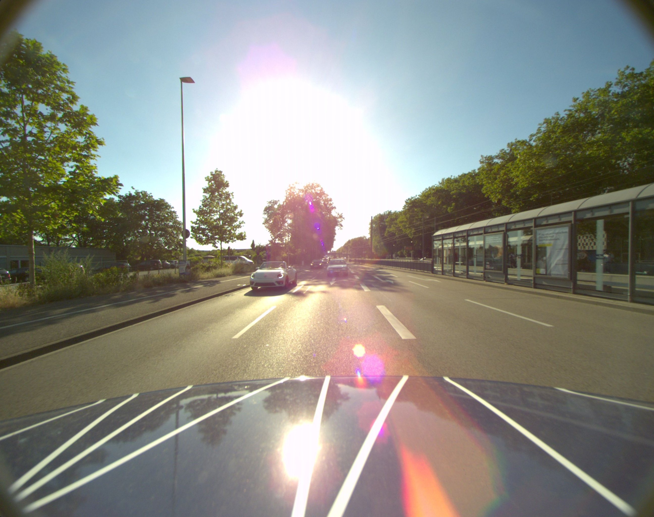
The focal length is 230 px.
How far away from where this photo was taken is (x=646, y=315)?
5.43m

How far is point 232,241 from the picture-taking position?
66.1ft

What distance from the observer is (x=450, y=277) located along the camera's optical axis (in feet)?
48.8

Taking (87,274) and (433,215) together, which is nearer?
(87,274)

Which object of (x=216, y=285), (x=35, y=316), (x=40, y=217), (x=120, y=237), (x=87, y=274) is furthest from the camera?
(x=120, y=237)

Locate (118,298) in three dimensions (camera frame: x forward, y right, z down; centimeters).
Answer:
(880, -804, 144)

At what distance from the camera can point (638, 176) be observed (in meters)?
20.1

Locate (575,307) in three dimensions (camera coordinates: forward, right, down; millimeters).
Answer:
(6741, 7256, 1364)

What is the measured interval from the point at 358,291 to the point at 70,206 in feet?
35.7

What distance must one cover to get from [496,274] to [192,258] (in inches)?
2532

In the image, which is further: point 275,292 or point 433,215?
point 433,215

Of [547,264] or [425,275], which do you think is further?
[425,275]

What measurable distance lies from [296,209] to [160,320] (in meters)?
39.2

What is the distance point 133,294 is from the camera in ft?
32.0

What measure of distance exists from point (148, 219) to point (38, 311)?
151 ft

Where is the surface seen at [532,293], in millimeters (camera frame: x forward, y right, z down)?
(8399, 7469, 1205)

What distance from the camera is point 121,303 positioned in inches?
316

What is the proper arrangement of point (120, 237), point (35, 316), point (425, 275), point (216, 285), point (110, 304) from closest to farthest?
point (35, 316) → point (110, 304) → point (216, 285) → point (425, 275) → point (120, 237)

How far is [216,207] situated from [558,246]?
70.1 feet

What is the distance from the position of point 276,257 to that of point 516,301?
1710 inches

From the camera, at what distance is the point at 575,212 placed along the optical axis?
7474 mm

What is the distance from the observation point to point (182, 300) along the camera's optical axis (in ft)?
29.1

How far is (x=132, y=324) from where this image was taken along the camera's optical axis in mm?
5818
